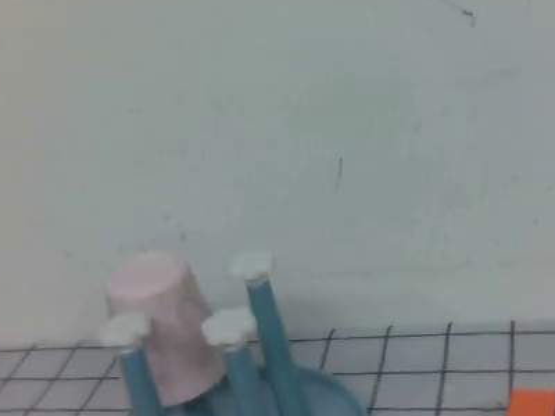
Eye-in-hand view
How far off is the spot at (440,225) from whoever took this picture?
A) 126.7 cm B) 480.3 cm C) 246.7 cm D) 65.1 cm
D

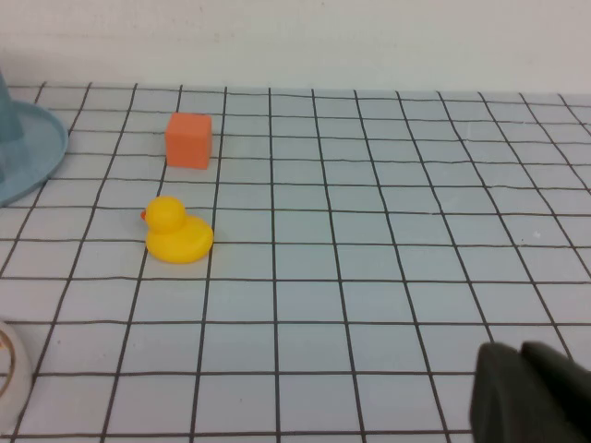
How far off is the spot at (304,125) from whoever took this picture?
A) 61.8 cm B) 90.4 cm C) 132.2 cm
A

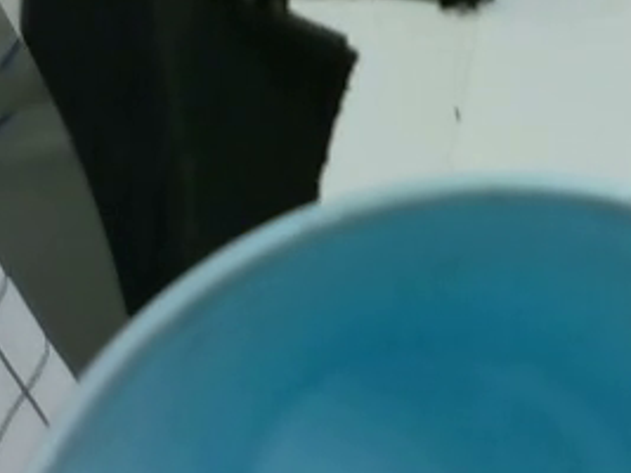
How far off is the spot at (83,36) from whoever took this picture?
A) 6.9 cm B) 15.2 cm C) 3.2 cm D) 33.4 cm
B

